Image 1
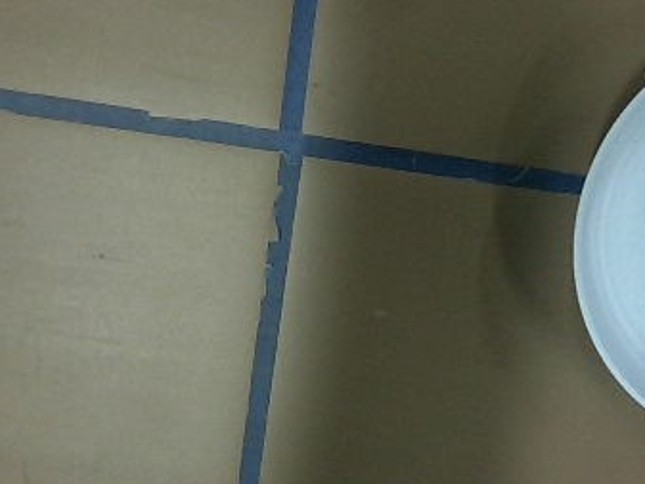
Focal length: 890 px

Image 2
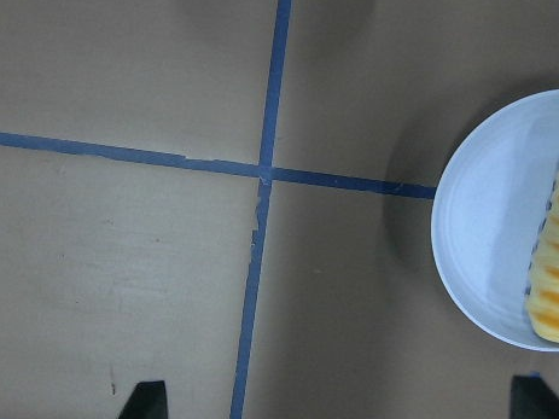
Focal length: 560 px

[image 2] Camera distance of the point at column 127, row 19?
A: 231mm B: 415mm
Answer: B
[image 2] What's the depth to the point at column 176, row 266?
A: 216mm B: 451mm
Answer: B
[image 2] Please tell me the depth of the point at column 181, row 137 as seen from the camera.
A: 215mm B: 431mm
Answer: B
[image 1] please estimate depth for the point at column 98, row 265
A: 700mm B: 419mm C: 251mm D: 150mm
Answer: B
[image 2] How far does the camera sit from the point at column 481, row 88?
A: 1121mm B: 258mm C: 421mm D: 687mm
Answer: C
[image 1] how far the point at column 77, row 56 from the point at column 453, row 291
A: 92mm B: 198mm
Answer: B
